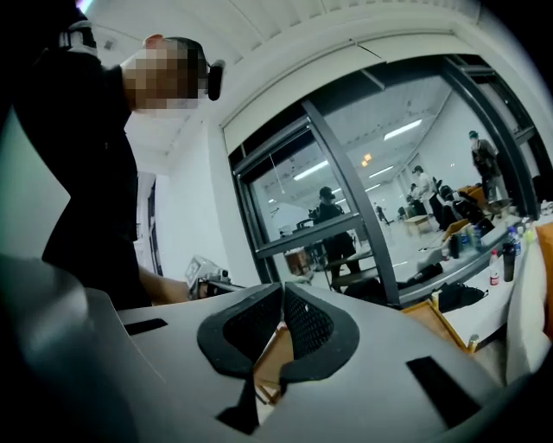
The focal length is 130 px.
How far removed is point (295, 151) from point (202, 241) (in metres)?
1.139

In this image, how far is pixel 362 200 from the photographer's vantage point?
2.198 feet

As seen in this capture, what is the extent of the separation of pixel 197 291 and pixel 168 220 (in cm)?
204.8

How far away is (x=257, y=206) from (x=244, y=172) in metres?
0.349

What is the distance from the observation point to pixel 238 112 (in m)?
1.163

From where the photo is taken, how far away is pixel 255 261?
1.068m

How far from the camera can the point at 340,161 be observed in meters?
0.729

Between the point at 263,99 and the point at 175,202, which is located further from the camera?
the point at 175,202

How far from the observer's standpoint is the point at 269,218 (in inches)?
50.61

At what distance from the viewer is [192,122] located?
1.231 metres

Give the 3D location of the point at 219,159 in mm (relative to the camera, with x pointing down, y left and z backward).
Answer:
(-586, 603, -1132)

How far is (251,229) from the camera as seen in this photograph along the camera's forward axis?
1122 millimetres

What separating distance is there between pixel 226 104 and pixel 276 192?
3.729 feet

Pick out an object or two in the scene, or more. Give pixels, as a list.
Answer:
- wooden tray (274,346)

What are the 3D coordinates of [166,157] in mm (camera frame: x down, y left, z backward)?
(-1008, 1865, -1593)

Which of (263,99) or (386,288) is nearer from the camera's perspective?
(386,288)

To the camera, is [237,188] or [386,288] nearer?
[386,288]

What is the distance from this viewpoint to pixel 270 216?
1.289 metres
